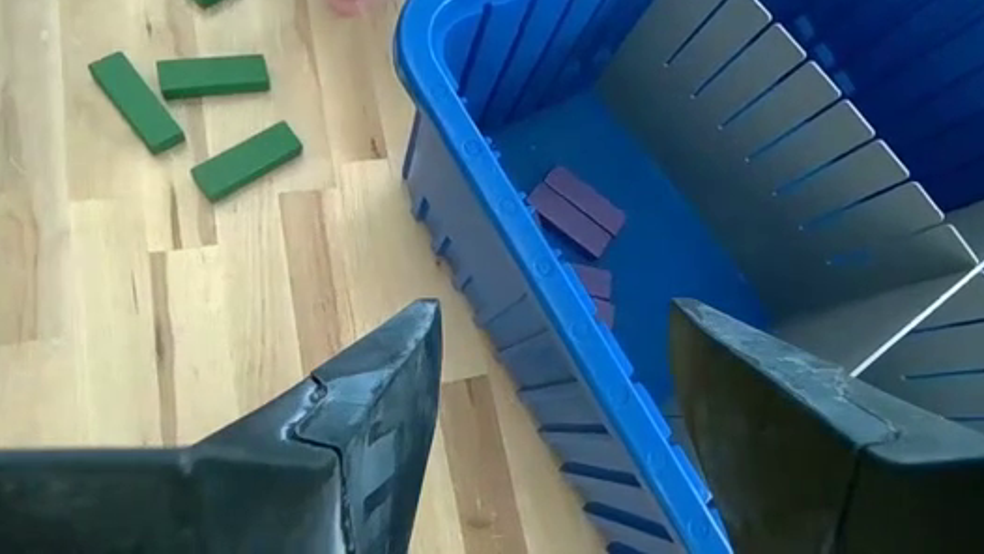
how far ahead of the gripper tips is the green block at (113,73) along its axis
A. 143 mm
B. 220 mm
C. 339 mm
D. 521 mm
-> C. 339 mm
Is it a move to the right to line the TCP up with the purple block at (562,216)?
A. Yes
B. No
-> A. Yes
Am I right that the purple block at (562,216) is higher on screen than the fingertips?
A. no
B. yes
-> B. yes
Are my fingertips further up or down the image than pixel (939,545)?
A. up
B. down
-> A. up
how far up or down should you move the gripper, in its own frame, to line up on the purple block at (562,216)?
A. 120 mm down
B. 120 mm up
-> A. 120 mm down
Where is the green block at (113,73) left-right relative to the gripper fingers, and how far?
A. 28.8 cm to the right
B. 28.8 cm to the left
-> B. 28.8 cm to the left
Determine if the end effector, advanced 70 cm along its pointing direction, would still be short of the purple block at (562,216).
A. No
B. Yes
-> A. No
